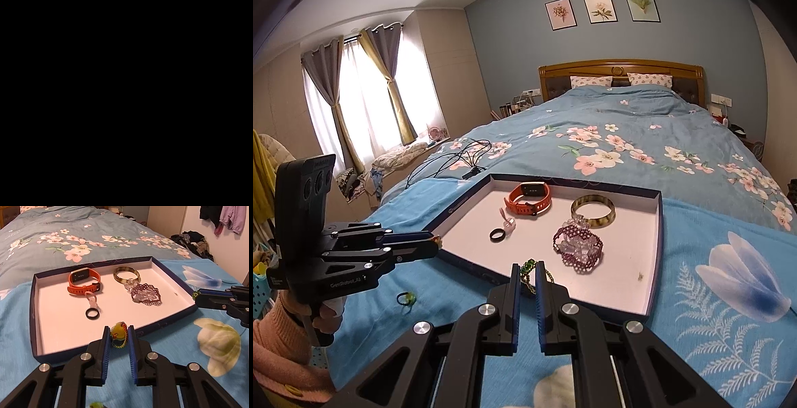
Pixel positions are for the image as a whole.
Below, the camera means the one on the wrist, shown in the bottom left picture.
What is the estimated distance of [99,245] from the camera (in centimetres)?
64.1

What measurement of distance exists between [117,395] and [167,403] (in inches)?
4.60

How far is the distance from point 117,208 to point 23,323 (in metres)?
2.49

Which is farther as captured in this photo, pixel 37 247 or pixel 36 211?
pixel 36 211

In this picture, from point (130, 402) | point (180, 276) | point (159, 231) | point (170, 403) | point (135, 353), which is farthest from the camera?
point (159, 231)

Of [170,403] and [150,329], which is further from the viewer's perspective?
[150,329]

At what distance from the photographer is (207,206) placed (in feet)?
3.52

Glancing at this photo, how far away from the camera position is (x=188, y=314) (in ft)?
0.81

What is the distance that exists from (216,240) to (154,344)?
69.50 inches

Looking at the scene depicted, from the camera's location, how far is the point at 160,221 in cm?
203.0

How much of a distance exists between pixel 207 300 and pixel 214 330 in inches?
5.06

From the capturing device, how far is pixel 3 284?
1.055 ft

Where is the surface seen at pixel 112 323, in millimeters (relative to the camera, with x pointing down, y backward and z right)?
(27, -220, -20)

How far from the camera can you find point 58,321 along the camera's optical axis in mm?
205

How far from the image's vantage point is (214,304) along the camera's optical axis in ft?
0.46

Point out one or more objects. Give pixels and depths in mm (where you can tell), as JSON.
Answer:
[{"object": "shallow dark-blue tray", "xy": [33, 307], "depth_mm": 188}, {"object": "orange watch", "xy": [84, 281], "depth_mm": 284}, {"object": "clear pink ring", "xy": [91, 301]}, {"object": "tortoiseshell bangle", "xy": [126, 274]}, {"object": "beaded cord", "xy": [119, 331]}, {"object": "black ring", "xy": [92, 313]}]

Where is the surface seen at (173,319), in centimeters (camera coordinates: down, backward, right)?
(2.2, -22.2, 8.3)

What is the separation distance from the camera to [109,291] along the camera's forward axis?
0.27 m
